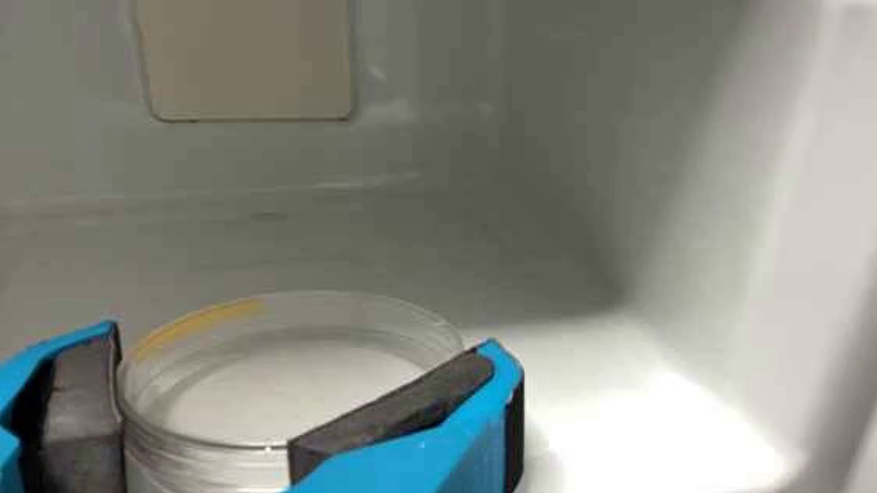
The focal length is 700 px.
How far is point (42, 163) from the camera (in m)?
0.364
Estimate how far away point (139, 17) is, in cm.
35.5
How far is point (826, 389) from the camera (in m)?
0.216
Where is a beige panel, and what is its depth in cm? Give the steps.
Position in the image: (244, 19)
Endpoints: (135, 23), (351, 20)
Apparent size = sqrt((351 - 135)^2 + (23 - 20)^2) = 216 px
Real size: about 11.0 cm
Distance from the camera = focal length * real size / apparent size = 700 * 11.0 / 216 = 35.6 cm
